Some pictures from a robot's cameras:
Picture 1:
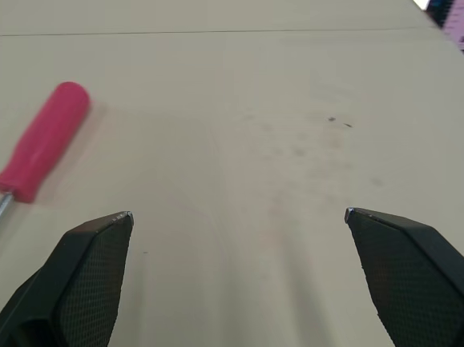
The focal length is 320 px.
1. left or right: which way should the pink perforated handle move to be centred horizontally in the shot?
right
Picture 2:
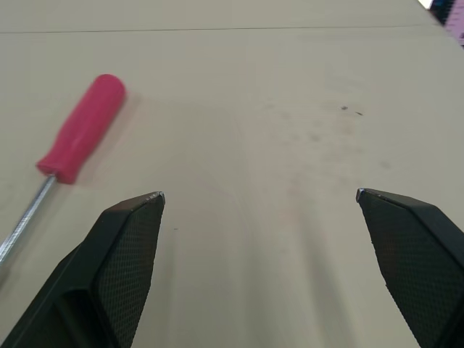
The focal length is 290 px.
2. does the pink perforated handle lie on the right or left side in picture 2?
left
